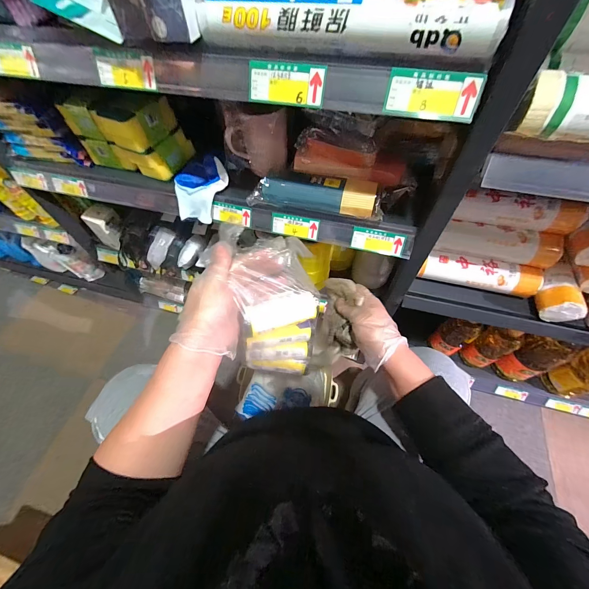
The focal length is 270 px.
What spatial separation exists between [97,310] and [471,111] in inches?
56.93

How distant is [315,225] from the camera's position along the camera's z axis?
0.491m

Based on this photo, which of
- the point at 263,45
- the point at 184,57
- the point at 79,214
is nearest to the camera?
the point at 263,45

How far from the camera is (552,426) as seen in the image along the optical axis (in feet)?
2.901

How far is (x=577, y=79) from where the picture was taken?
26.1 centimetres

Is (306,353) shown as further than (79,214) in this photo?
No

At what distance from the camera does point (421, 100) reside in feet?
0.932

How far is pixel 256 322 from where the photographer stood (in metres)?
0.378

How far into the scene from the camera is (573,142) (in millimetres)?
285

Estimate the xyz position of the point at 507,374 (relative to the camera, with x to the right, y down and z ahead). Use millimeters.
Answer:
(685, 258, 875)

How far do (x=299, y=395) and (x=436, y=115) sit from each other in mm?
668

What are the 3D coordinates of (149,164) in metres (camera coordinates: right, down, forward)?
(-0.278, -0.249, 0.521)

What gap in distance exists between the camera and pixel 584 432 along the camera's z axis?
0.894 m

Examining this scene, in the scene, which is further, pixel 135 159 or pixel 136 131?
pixel 135 159

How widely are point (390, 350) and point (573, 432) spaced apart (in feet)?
3.268

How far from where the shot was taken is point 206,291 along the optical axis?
1.027 feet

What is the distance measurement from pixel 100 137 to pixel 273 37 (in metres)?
0.423

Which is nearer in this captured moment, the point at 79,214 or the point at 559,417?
the point at 79,214

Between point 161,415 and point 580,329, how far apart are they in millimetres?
779

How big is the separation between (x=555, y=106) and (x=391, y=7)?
185 mm

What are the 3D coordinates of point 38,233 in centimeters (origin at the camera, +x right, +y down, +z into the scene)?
(-79.7, -18.9, 85.0)

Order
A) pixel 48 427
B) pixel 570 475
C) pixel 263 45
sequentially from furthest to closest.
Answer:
pixel 48 427 > pixel 570 475 > pixel 263 45

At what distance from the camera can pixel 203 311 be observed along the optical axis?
305 millimetres
